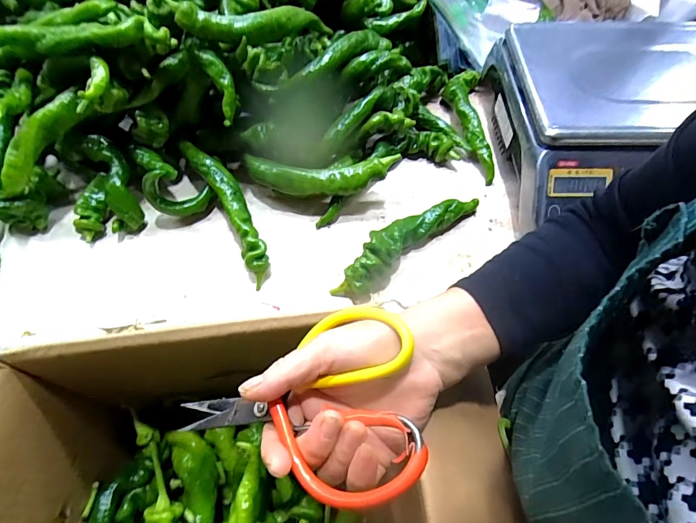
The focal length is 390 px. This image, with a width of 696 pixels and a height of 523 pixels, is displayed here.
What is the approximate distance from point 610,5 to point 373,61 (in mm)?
516

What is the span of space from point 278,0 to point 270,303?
38.0cm

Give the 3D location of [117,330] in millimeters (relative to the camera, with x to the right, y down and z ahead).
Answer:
(-248, 74, 418)

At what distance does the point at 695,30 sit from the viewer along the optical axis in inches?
20.82

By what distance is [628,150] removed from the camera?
1.456 ft

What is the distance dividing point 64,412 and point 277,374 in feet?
0.786

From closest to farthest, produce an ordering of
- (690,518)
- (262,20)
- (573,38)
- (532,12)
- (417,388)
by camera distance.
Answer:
(690,518) → (417,388) → (262,20) → (573,38) → (532,12)

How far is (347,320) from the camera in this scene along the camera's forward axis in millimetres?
261

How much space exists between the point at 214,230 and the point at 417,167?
302 mm

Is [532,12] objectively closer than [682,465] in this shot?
No

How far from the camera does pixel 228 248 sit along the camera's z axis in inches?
19.65

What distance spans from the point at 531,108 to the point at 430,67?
192 mm

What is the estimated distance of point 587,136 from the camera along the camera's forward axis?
1.451ft

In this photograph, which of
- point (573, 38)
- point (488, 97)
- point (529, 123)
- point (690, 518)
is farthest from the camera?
point (488, 97)

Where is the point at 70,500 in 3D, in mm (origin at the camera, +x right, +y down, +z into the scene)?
(-250, 215, 350)

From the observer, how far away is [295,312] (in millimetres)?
458

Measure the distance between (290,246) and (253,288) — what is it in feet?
0.239

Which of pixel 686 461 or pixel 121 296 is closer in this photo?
pixel 686 461

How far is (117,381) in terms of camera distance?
1.243ft

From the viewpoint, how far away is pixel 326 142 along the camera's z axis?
0.508m

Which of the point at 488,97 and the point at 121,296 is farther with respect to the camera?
the point at 488,97

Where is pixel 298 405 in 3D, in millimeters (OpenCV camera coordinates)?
(-33, 96, 260)

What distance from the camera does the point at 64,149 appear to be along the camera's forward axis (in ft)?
1.585
